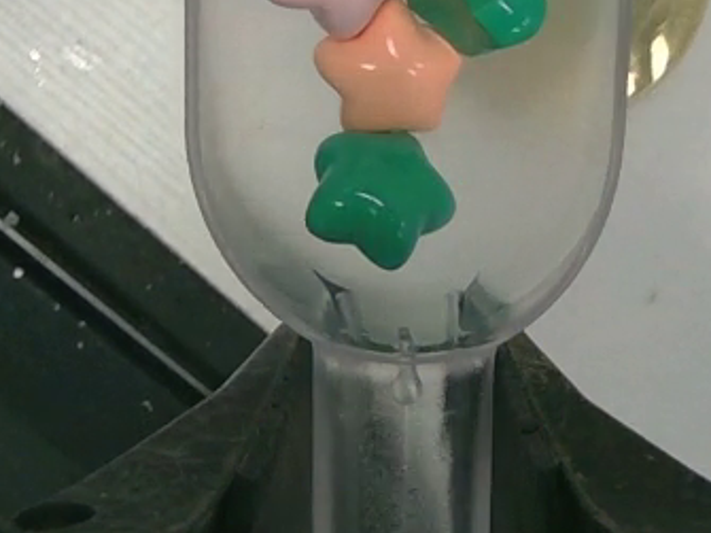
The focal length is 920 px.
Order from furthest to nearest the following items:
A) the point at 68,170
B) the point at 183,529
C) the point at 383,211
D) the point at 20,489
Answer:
the point at 20,489
the point at 68,170
the point at 383,211
the point at 183,529

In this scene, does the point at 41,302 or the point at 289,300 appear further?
the point at 41,302

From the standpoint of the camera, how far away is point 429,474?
0.406 ft

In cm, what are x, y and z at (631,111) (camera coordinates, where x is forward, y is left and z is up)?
(28.1, -8.6, 4.8)

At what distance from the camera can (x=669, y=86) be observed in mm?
279

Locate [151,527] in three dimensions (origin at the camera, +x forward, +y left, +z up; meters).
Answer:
(0.069, 0.015, -0.019)

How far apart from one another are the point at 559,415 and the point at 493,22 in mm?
54

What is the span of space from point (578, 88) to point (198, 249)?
7.16 inches

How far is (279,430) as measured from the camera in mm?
97

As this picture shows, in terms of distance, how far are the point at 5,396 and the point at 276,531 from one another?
236mm

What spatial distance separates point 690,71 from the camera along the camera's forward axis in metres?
0.28

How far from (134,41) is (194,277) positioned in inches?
2.90

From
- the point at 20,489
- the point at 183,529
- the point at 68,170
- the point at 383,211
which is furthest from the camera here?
the point at 20,489

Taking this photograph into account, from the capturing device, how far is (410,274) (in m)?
0.12

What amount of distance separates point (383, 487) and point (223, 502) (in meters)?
0.05

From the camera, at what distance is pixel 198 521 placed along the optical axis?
70mm

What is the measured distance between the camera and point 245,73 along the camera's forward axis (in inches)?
4.96

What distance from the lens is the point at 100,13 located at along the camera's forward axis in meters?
0.27

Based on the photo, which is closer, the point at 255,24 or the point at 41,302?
the point at 255,24

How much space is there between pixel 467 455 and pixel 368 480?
0.045 feet

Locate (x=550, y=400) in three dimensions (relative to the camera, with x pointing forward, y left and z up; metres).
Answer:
(0.103, -0.022, -0.015)

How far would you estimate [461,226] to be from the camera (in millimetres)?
124

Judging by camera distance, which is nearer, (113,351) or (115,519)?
(115,519)
